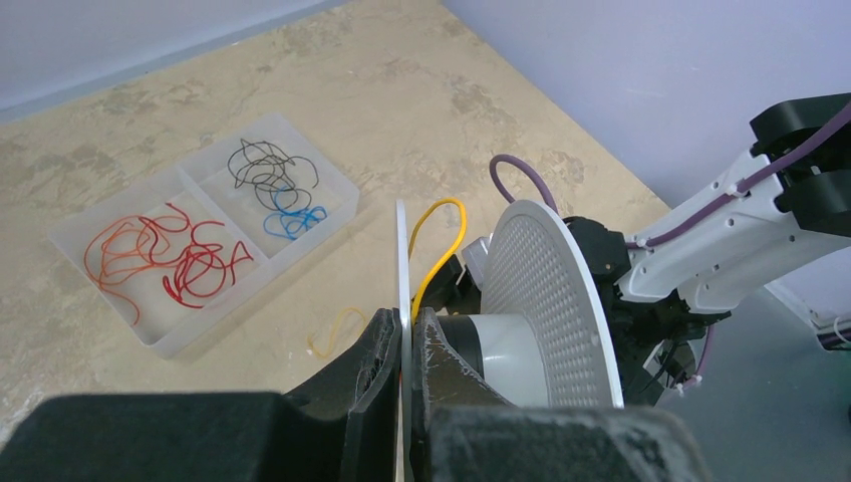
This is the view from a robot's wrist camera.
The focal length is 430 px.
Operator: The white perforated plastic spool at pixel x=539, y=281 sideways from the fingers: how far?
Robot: Right: 5.3 cm.
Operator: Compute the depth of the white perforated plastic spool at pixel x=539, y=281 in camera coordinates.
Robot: ~18.3 cm.
